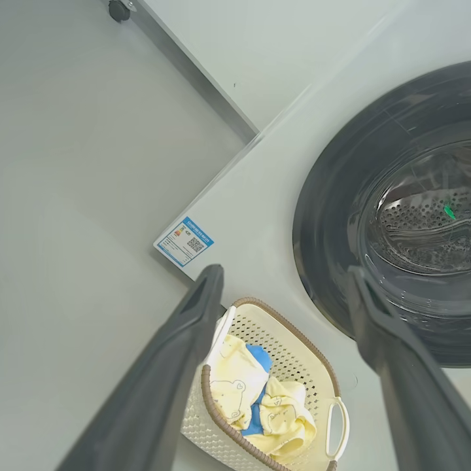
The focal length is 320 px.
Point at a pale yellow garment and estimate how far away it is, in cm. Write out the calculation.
Pixel: (288, 424)
Edge pixels: (260, 409), (315, 432)
Size in the image = sqrt((315 - 260)^2 + (432 - 409)^2) = 60 px
Physical size: about 10.7 cm
Distance = focal length * physical size / size in the image = 320 * 10.7 / 60 = 57.1 cm
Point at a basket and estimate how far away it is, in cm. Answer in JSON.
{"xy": [253, 322], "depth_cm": 60.9}
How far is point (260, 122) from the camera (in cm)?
110.1
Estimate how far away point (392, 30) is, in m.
0.358
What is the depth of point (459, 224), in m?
0.523
